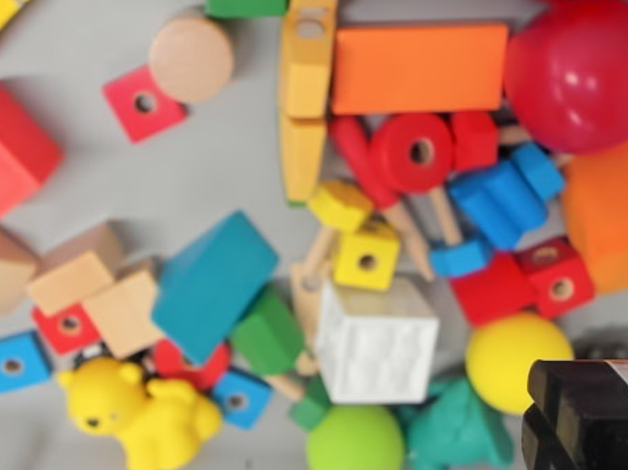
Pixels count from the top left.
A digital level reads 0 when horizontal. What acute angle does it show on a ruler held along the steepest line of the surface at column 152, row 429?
17°
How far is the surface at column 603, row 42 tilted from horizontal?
29°
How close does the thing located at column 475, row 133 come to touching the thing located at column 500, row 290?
58mm
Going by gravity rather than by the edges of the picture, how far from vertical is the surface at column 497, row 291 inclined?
51°
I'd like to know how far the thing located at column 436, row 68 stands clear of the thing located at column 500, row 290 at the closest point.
87mm
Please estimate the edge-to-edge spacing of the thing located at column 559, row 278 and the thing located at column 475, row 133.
70mm
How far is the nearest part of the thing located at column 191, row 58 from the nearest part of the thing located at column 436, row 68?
55mm
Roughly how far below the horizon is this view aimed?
67°
